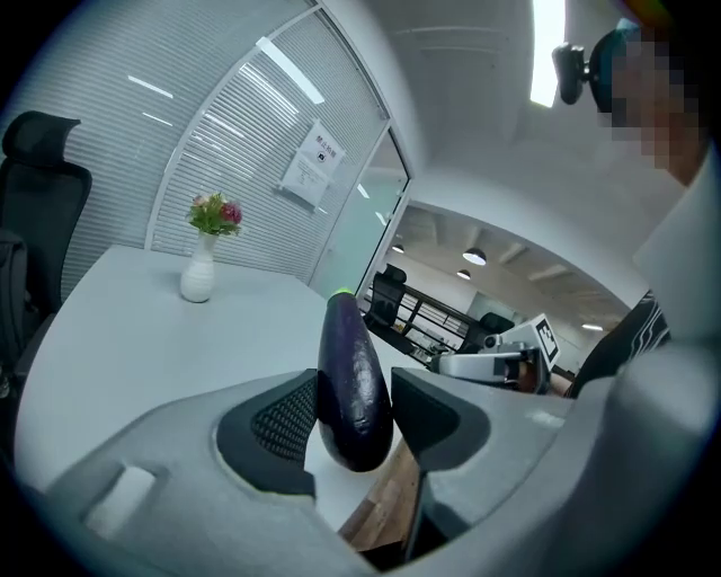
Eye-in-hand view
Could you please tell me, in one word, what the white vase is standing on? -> Table
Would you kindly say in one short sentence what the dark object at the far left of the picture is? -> It is a black office chair with a headrest.
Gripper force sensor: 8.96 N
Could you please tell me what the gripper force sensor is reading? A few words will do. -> 8.96 N
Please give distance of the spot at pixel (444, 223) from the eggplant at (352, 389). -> 6.98 m
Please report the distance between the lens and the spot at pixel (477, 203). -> 2.04 m
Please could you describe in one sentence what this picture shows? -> A gripper holds a dark purple eggplant near a white table with a vase of flowers, in an office with glass partitions and blinds.
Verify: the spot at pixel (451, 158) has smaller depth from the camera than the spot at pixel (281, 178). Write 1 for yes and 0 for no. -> 0
